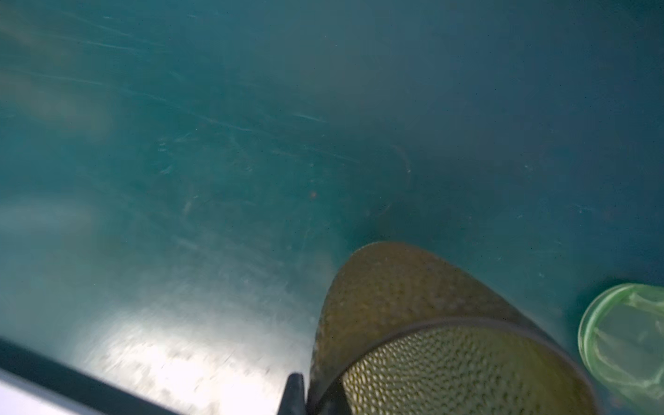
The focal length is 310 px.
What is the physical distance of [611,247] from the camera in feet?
0.636

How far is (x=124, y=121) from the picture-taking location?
173 millimetres

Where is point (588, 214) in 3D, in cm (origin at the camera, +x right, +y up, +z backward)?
(14.3, -0.4, -19.2)

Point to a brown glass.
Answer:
(434, 339)

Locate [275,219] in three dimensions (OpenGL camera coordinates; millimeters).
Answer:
(-34, -6, -181)

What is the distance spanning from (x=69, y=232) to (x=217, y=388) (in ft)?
0.411

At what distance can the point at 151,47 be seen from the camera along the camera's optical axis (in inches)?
6.75

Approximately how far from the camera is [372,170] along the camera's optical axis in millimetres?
183

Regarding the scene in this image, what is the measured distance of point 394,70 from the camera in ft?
0.593

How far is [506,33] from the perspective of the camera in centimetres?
18.3

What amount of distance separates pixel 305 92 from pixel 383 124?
0.156ft

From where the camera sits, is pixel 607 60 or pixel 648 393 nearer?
pixel 648 393

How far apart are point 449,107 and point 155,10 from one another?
0.573ft

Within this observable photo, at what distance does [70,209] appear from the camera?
173 mm

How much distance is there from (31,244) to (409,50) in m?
0.247

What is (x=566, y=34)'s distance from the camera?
185mm
